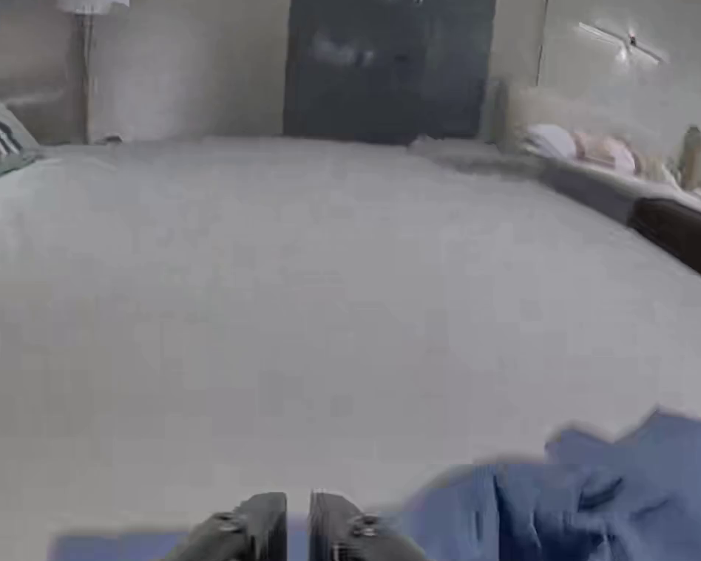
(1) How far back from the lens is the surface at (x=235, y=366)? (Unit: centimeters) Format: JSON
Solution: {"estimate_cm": 26.4}
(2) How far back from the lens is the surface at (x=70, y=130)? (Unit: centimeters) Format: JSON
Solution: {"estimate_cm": 207.5}
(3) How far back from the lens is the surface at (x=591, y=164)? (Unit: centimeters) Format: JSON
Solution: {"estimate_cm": 247.9}
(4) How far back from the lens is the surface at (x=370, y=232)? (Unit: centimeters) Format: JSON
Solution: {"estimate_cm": 53.5}
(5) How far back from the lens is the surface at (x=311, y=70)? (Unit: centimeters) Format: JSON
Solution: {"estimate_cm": 260.3}
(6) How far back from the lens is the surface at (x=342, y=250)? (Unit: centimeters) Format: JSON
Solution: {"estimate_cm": 46.6}
